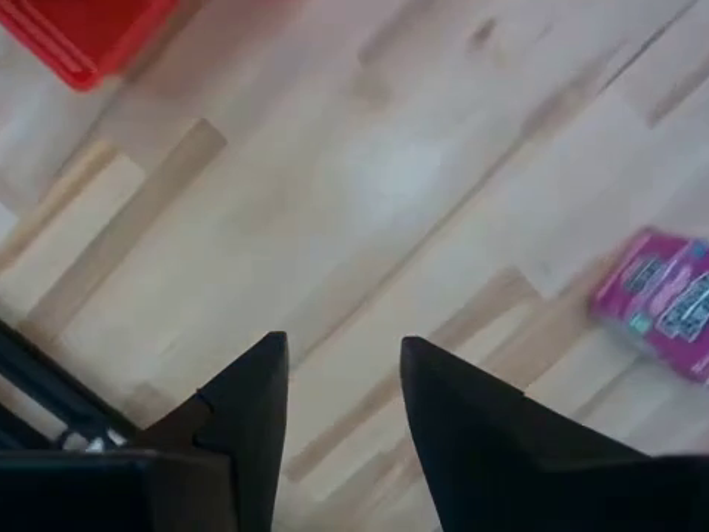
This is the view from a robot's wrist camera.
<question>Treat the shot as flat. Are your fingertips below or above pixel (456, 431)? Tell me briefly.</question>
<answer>In the shot, the fingertips are above pixel (456, 431).</answer>
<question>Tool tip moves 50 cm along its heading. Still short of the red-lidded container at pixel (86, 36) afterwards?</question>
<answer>no</answer>
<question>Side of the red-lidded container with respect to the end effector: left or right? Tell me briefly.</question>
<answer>Left.</answer>
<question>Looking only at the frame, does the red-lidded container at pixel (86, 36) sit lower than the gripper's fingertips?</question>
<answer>No.</answer>
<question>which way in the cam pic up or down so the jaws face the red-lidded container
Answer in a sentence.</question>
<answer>That's a move up.</answer>
